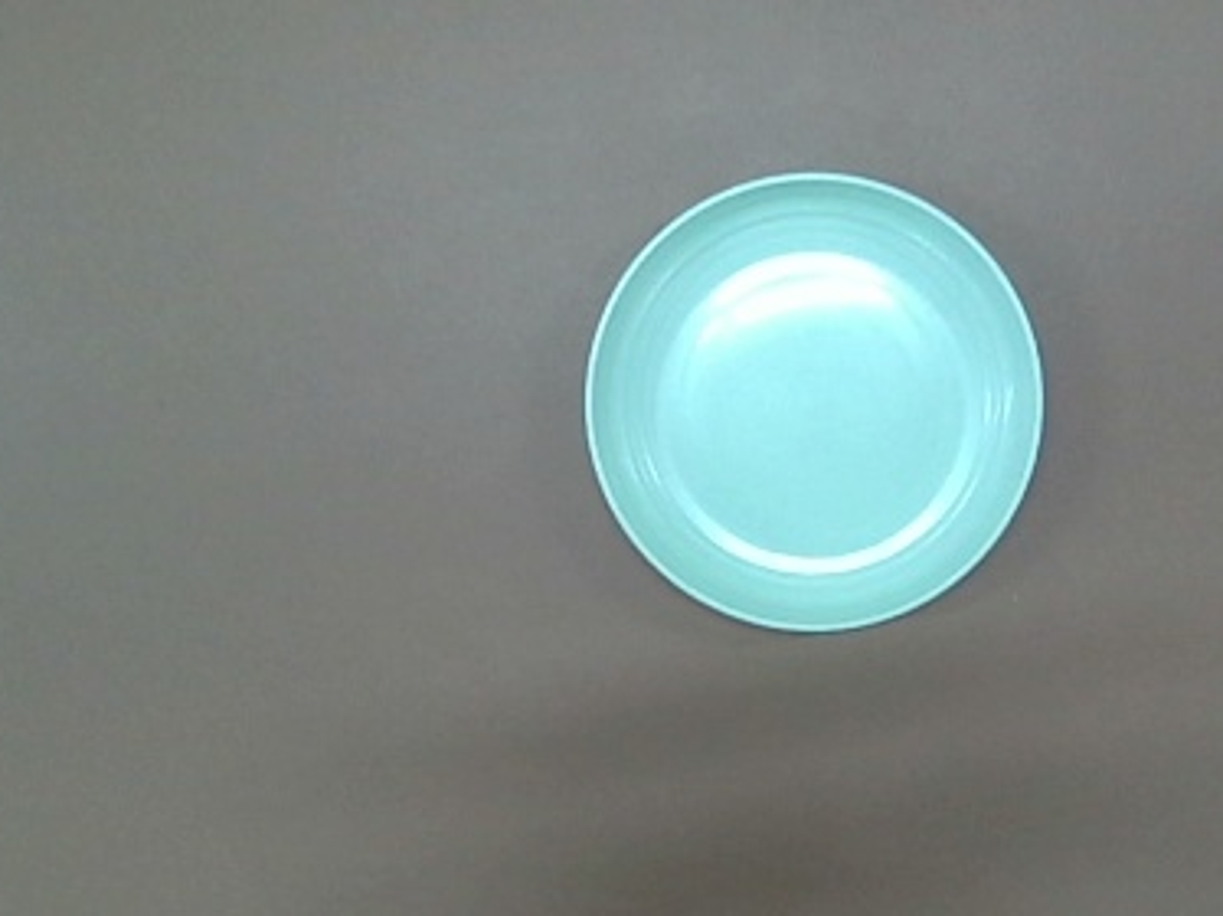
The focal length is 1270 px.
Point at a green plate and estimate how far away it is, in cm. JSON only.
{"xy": [812, 384], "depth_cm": 56.4}
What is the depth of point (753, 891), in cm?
59.9
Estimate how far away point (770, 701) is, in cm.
58.9
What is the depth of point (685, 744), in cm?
59.0
